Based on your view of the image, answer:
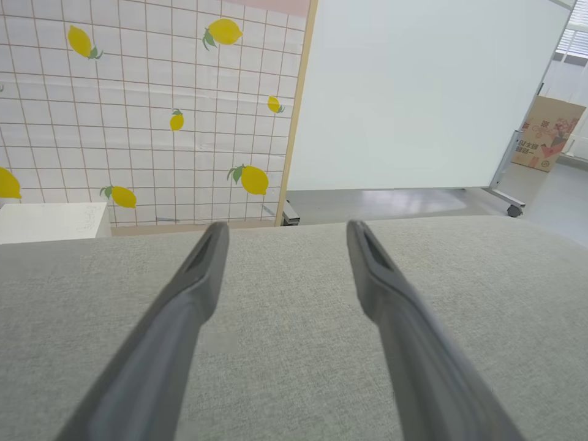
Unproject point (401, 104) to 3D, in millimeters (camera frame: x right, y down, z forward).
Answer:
(397, -432, 1107)

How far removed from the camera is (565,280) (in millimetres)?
344

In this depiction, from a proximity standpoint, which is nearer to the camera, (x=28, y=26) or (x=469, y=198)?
(x=28, y=26)

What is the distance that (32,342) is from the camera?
0.555ft

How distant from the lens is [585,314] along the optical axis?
290 mm

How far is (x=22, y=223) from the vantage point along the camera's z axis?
0.605 meters

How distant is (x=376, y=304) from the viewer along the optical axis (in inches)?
3.17

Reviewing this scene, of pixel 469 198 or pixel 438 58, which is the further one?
pixel 469 198

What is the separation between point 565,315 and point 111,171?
83.7 cm

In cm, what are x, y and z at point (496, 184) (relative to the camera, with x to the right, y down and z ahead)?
(102.9, -18.4, 155.2)

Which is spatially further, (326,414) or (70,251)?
(70,251)

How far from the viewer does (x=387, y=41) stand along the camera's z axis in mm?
958

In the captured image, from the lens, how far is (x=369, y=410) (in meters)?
0.174

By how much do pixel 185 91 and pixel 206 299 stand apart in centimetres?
70.3

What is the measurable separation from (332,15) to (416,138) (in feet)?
1.949

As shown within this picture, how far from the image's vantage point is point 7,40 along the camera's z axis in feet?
1.620

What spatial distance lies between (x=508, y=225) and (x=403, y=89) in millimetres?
768
